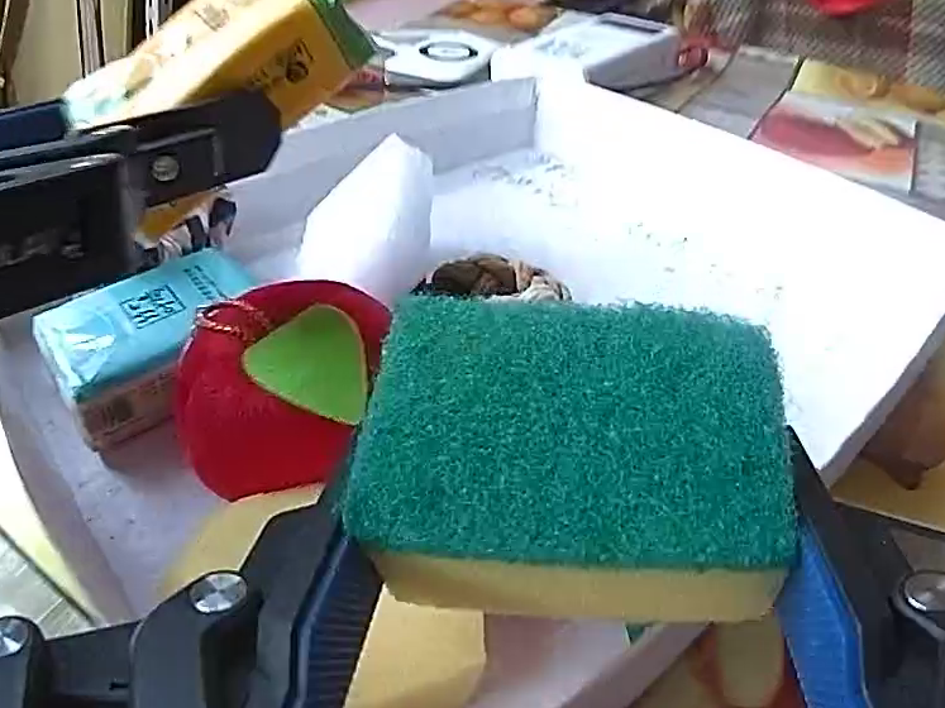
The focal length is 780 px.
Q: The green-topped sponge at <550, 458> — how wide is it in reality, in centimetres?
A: 5.8 cm
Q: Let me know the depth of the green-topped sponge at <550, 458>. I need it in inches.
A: 3.9 in
